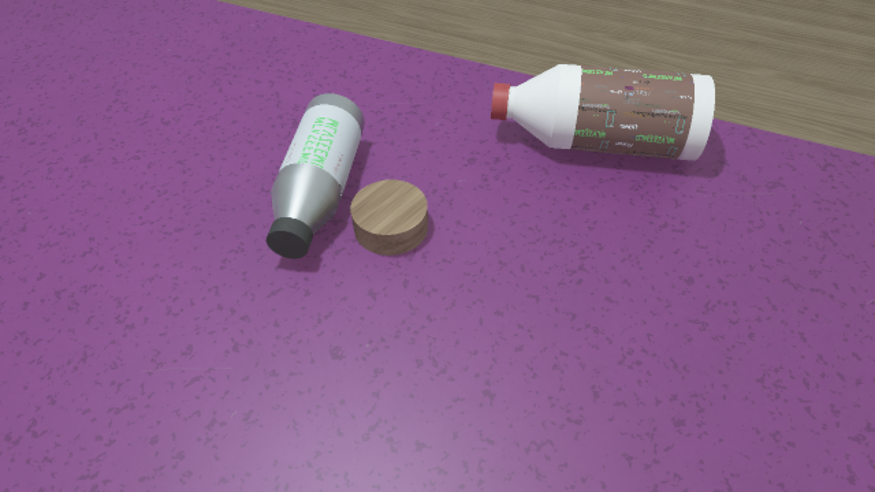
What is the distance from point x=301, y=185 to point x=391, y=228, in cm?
7.1 centimeters
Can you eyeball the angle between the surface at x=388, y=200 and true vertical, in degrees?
90°
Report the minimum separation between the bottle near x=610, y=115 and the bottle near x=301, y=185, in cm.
10.6 centimeters
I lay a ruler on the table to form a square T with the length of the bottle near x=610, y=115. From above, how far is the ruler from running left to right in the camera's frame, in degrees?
80°
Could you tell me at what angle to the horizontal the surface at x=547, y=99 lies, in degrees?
52°
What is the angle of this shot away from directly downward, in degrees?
40°
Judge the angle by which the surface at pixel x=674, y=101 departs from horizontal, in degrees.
35°
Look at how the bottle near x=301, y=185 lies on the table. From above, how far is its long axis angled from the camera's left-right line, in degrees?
82°
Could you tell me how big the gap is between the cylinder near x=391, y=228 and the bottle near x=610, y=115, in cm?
9.8 centimeters
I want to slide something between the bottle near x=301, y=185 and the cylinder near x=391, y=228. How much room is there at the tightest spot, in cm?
1.0 centimeters
